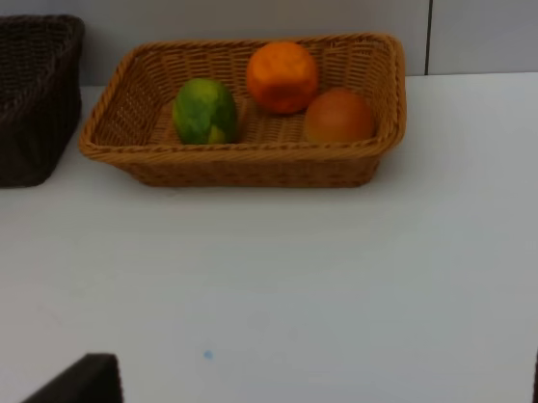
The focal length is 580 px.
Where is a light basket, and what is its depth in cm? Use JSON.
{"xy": [241, 163], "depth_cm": 49.4}
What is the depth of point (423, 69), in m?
0.642
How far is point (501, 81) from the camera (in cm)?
63.4
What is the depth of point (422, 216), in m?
0.512
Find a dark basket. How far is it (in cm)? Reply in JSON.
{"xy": [34, 101], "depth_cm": 51.9}
